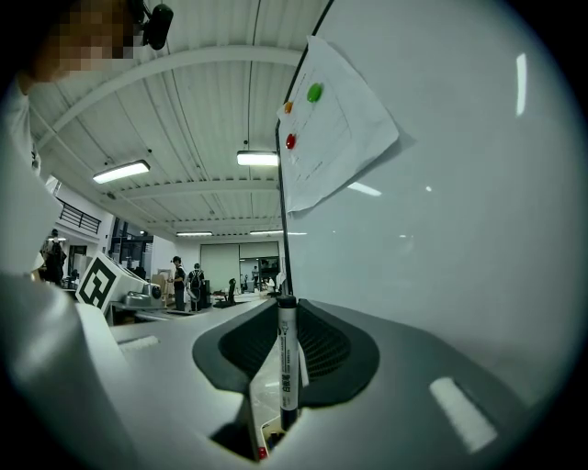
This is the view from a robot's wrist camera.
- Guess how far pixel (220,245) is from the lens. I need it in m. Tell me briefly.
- It's about 4.15 meters away.
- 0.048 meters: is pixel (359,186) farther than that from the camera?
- yes
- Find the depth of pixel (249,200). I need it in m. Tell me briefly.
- 3.09 meters.
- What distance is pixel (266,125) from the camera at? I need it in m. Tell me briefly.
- Its depth is about 1.41 meters.
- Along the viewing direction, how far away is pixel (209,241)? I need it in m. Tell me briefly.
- I'd say 4.07 meters.
